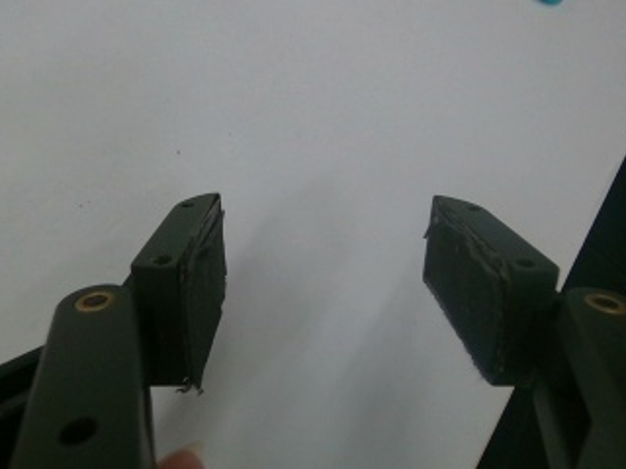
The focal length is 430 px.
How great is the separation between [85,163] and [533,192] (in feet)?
0.540

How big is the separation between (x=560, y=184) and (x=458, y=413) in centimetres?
10.2

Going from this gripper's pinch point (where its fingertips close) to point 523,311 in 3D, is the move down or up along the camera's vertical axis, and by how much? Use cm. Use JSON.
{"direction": "down", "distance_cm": 1.9}

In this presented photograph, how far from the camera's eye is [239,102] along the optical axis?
0.150 meters

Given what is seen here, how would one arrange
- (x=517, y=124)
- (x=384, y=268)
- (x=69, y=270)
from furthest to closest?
(x=517, y=124) > (x=384, y=268) > (x=69, y=270)

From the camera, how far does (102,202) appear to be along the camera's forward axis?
5.11 inches

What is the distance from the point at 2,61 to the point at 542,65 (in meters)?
0.212

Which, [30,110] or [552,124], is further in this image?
[552,124]

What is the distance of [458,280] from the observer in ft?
0.312

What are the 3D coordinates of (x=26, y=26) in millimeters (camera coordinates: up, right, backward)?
(70, -96, -138)

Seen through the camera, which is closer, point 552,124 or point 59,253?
point 59,253

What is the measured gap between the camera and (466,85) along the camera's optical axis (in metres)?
0.178

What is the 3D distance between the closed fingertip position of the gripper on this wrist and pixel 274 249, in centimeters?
3.6

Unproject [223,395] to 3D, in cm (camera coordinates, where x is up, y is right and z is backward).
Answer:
(-4.8, -2.6, -12.4)

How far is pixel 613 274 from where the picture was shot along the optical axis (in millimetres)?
252

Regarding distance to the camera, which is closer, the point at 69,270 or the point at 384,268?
the point at 69,270

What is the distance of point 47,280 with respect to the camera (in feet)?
0.394

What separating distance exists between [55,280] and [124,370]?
0.266 feet

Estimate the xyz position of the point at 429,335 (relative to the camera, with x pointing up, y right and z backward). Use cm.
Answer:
(-3.4, 3.9, -14.5)

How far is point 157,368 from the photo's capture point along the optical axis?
3.03 inches

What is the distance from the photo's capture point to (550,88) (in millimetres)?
189

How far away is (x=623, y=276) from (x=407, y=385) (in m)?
0.192

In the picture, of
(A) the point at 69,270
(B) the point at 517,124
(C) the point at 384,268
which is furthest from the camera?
(B) the point at 517,124

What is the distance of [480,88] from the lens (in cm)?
17.9

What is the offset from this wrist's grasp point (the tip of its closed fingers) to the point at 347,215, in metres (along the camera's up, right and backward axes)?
(0.002, 0.011, -0.041)

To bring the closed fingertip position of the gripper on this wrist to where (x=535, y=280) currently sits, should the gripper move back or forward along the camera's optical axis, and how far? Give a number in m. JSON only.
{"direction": "back", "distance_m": 0.031}

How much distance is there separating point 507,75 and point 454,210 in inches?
4.55
